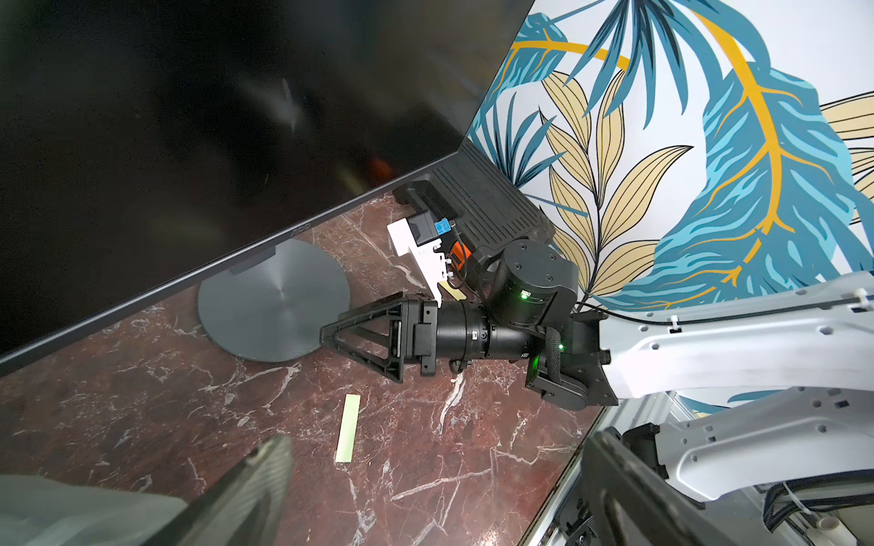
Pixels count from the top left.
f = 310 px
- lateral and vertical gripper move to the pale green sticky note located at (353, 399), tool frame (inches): left: 4; down: 10
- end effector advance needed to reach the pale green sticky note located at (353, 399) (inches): 9
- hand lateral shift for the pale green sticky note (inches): left: 4
